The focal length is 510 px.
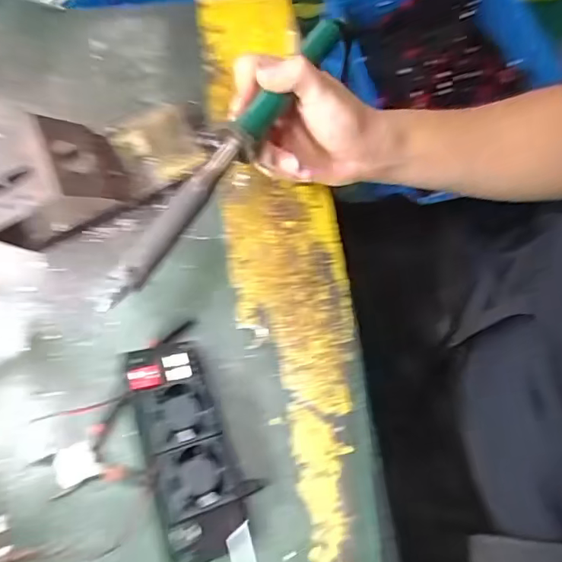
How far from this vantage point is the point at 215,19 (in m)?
0.501

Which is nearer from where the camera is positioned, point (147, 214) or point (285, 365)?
point (285, 365)

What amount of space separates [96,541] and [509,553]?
0.973ft

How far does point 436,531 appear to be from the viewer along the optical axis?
1.419ft

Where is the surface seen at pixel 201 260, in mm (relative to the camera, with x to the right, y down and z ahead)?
(-65, -17, 417)

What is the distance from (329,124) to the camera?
36.7 centimetres

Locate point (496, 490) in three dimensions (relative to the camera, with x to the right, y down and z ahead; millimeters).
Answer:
(179, 174, 438)

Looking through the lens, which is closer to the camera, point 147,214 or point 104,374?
point 104,374

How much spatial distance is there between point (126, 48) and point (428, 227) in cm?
36.0

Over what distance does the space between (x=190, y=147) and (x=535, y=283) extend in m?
0.313

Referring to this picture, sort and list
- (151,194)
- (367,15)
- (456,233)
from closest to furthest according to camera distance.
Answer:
1. (151,194)
2. (456,233)
3. (367,15)

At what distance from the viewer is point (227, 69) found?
480 mm

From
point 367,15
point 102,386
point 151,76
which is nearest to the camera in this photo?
point 102,386

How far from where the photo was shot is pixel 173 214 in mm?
318

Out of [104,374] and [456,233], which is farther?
[456,233]

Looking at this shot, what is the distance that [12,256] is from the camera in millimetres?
411

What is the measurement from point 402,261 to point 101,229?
320 mm

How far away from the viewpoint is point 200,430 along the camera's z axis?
340mm

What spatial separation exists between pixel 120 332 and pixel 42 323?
6.3 centimetres

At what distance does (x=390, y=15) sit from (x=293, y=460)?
3.626 ft

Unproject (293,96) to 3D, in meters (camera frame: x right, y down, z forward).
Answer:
(0.008, -0.129, 0.357)

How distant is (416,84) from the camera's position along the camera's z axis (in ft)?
3.496

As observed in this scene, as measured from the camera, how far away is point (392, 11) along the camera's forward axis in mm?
1162
